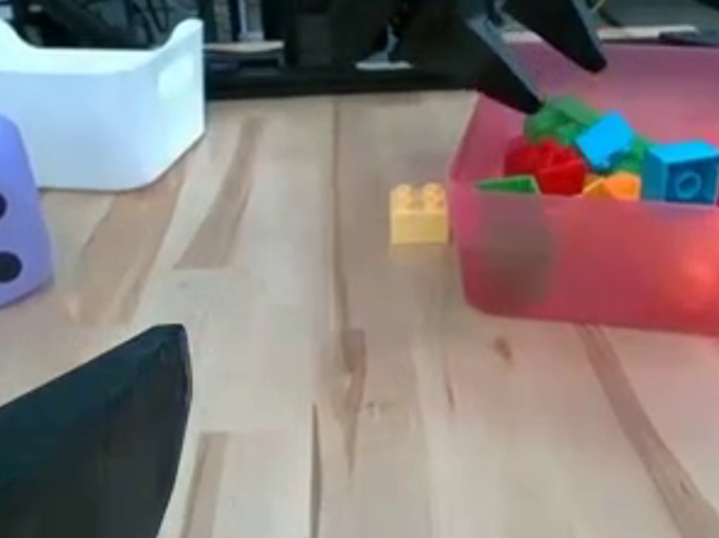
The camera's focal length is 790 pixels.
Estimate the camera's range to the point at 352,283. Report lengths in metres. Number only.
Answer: 0.408
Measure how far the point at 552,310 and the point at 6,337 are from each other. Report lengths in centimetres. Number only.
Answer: 25.3
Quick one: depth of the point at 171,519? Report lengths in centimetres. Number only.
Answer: 28.2
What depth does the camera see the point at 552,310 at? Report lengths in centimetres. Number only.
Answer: 36.3
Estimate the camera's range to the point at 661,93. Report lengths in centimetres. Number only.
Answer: 53.0
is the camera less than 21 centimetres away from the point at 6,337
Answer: No
